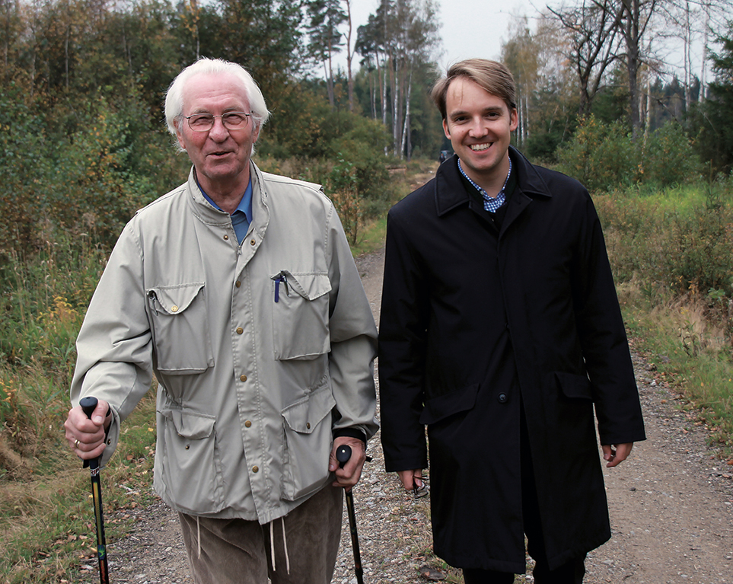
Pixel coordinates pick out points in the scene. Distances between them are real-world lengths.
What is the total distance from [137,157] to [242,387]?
10.3 metres

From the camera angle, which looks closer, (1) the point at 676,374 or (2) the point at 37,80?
(1) the point at 676,374

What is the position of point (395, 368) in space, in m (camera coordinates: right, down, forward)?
(0.10, 0.27, 2.28)

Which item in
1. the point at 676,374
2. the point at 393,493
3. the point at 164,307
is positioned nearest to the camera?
the point at 164,307

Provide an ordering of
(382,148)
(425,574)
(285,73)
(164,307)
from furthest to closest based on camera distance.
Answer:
(382,148) → (285,73) → (425,574) → (164,307)

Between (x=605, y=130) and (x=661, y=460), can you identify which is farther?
(x=605, y=130)

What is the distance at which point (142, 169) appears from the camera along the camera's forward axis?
11289mm

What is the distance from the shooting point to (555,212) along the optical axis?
7.26ft

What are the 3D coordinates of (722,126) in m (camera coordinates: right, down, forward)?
(9.47, -4.39, 16.94)

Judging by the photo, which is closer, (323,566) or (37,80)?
(323,566)

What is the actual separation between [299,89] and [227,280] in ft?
77.1

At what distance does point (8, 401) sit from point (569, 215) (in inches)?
172

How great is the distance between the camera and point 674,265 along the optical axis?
7773mm

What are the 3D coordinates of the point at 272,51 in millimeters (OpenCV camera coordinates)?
(-3115, -7938, 21031)

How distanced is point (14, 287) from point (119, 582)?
4654 millimetres

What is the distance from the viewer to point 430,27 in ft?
145

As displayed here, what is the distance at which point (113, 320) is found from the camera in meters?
2.02

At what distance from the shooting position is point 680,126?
648 inches

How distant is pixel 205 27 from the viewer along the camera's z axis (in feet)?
65.4

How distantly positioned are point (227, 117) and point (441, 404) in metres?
1.23

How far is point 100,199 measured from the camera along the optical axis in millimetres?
8492

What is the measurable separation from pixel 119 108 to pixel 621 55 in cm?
1642

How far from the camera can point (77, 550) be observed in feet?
11.9
